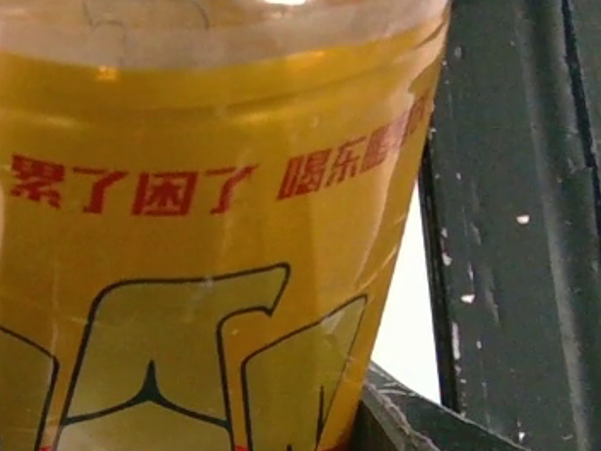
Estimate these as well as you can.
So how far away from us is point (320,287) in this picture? 3.0 inches.
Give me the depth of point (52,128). 2.3 inches.
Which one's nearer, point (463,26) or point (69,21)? Point (69,21).
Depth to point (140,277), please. 2.6 inches.
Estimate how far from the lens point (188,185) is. 2.5 inches.
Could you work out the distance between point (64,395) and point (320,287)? 1.2 inches.
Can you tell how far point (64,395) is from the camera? 3.0 inches.
